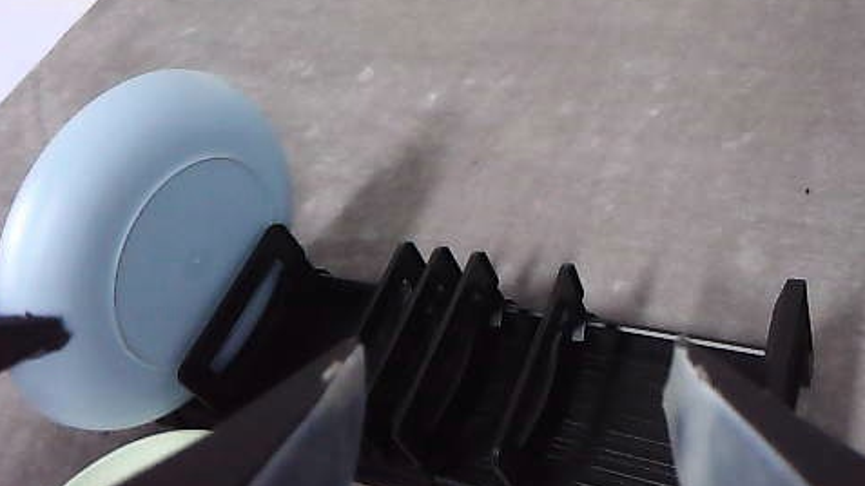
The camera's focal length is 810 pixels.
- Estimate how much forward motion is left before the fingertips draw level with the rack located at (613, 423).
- About 9.6 in.
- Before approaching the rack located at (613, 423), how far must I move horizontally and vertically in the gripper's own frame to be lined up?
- Shift 1.9 in to the right and 7.2 in down.
